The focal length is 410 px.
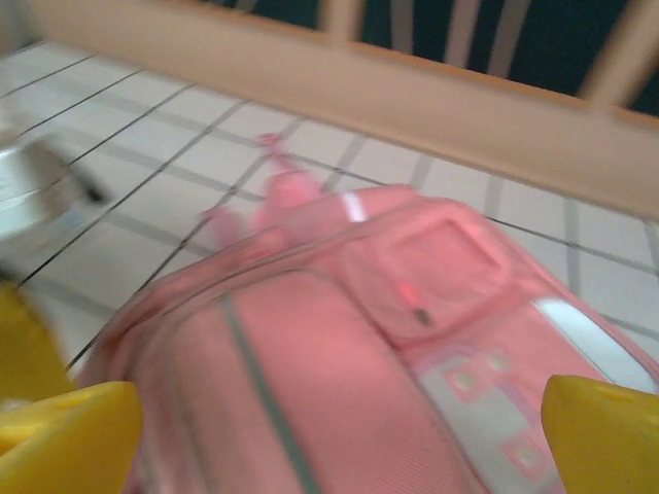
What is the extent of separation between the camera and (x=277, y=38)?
1.949ft

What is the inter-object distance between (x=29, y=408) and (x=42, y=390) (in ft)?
0.44

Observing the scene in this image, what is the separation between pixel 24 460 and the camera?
0.06 metres

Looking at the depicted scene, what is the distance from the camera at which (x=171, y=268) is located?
1.300ft

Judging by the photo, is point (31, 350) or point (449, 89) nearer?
point (31, 350)

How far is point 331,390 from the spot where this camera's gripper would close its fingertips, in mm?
188

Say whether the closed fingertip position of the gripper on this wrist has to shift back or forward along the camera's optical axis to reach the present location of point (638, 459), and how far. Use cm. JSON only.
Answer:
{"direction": "back", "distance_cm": 2.8}

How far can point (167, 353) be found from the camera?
0.28 metres

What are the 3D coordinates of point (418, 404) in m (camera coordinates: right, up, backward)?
(0.060, -0.104, -0.273)

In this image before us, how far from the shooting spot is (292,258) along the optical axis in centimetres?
34.7

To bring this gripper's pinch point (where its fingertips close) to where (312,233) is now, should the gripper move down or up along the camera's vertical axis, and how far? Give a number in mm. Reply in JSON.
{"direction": "up", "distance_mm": 51}

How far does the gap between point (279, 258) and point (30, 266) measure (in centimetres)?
24.3

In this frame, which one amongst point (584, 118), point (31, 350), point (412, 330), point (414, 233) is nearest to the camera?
point (31, 350)

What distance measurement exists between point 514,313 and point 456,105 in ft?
1.10

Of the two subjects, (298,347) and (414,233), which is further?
(414,233)

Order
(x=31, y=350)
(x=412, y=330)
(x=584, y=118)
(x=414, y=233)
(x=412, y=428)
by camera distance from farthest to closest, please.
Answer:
(x=584, y=118), (x=414, y=233), (x=412, y=330), (x=412, y=428), (x=31, y=350)

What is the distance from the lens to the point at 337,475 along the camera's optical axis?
9.40 inches

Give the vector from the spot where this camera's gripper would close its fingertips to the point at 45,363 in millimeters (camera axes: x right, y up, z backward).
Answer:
(-132, -17, -91)

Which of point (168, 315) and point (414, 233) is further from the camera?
point (414, 233)

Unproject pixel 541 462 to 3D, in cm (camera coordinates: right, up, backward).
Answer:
(13.7, -13.6, -25.9)

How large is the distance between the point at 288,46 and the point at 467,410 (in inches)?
21.33

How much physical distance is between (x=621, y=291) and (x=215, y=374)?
42.8cm

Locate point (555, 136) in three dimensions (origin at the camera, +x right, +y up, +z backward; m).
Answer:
(0.303, 0.154, -0.540)

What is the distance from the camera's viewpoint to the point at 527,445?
0.27 m

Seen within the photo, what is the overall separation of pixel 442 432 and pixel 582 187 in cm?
45.9

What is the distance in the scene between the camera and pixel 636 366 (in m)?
0.33

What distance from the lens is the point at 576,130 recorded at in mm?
526
